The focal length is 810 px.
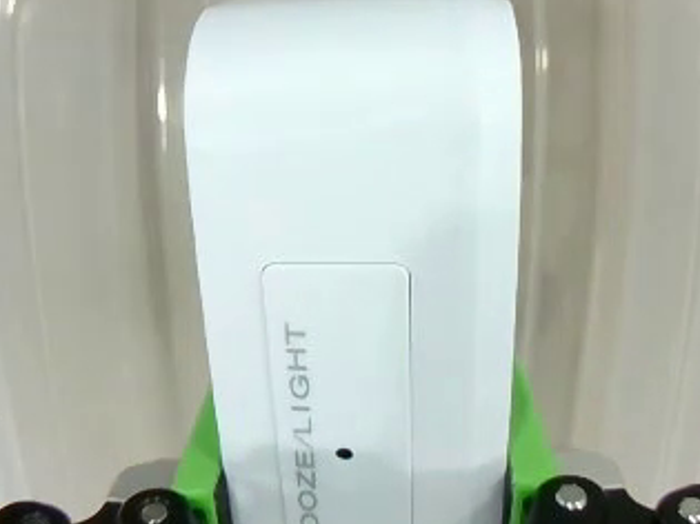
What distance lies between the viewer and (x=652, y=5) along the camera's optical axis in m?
0.236

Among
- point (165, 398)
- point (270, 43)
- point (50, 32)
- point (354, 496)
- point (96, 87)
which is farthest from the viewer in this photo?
point (165, 398)

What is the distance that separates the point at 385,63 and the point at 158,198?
209 mm

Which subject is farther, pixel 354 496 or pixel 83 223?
pixel 83 223

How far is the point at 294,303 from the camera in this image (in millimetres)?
108

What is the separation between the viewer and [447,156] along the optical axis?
0.326 ft

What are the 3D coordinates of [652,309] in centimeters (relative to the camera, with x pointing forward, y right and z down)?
(27.1, 10.5, 1.8)

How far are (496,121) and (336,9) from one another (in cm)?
2.5

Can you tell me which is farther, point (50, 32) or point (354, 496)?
point (50, 32)

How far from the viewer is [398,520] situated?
121 mm

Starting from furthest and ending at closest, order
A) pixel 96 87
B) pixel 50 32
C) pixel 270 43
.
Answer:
pixel 96 87, pixel 50 32, pixel 270 43

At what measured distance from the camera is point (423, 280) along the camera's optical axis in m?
0.106

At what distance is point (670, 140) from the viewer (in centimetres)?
24.0

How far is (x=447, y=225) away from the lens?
0.103 m

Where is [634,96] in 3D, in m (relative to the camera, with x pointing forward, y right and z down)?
(0.254, 0.094, -0.054)

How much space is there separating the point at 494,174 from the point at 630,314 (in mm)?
197

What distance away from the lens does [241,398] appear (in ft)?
0.375

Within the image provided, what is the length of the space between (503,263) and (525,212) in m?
0.179

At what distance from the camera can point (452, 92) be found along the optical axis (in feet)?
0.318

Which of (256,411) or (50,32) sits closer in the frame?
(256,411)

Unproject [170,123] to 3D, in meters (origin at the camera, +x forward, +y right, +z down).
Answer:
(0.282, -0.064, -0.049)

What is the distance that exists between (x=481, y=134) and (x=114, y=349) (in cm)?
24.1

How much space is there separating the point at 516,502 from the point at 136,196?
216 millimetres
